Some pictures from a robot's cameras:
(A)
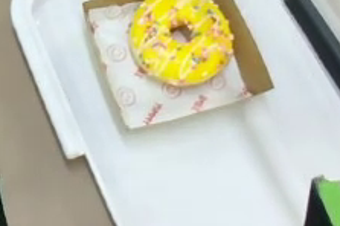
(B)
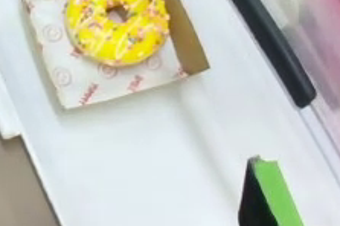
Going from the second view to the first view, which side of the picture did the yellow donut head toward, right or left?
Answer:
right
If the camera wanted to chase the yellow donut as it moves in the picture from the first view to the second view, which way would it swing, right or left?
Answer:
left
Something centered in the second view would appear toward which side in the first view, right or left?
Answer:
right
